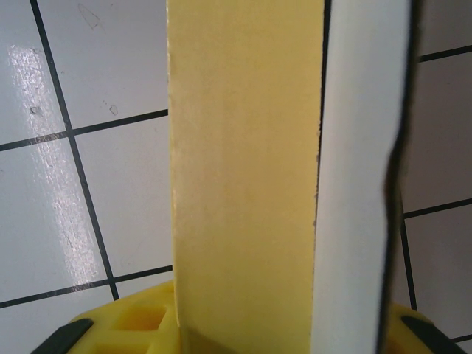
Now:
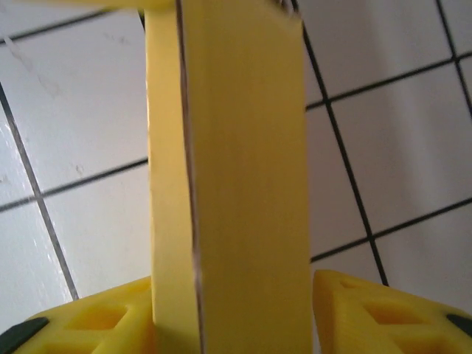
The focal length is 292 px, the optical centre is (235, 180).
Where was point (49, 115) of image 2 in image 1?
[86, 48]
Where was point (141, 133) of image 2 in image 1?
hidden
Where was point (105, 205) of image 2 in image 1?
[136, 150]
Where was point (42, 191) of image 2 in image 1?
[74, 128]
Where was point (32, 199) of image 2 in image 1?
[63, 135]
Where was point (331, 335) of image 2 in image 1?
on the gripper
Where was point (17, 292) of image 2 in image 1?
[44, 226]
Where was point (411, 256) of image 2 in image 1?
[443, 241]
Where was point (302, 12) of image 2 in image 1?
out of view
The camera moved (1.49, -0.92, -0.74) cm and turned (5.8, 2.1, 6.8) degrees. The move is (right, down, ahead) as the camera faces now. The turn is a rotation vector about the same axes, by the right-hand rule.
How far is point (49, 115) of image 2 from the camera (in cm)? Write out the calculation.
Same point in image 1: (86, 48)
Lens distortion: small
With the camera's turn undone = (86, 48) rotated by (-5.8, -2.1, -6.8) degrees = (65, 98)
Parallax in y = 98 - 115 = -17 px
Pixels from centre = 98 - 180 = -82 px
Depth = (focal length * move down - pixels from centre * move ahead) / parallax = (292 * (-0.92) - (-82) * (-0.74)) / (-17) = (-268.64 - 60.68) / (-17) = -329.32 / (-17) = 19.4 cm
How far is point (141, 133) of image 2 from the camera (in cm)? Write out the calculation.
Same point in image 1: hidden, so can't triangulate
Depth by eye: about 19.0 cm
